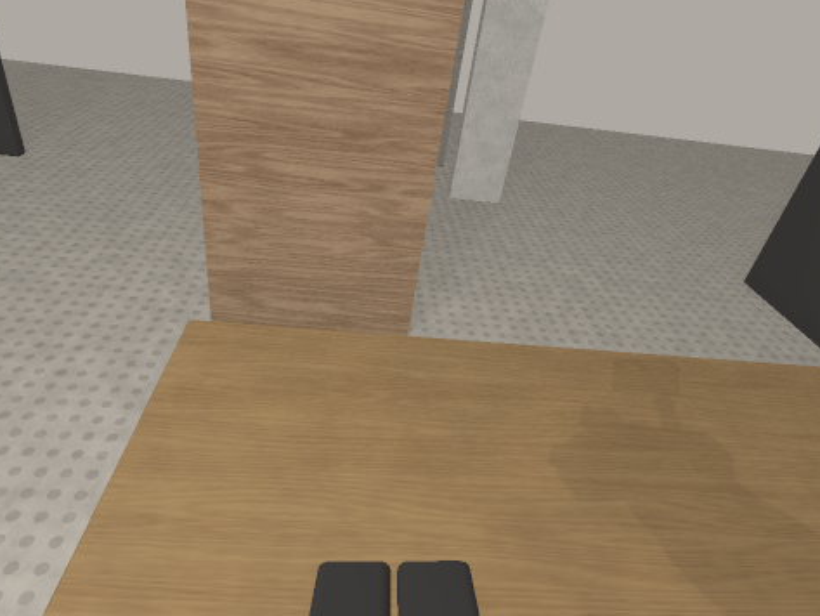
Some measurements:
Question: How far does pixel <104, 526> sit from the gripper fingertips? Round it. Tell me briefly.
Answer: I estimate 39 centimetres.

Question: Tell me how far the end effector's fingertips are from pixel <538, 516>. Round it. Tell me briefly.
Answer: Close to 41 centimetres.

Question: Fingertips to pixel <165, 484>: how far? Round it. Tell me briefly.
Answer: 40 centimetres away.

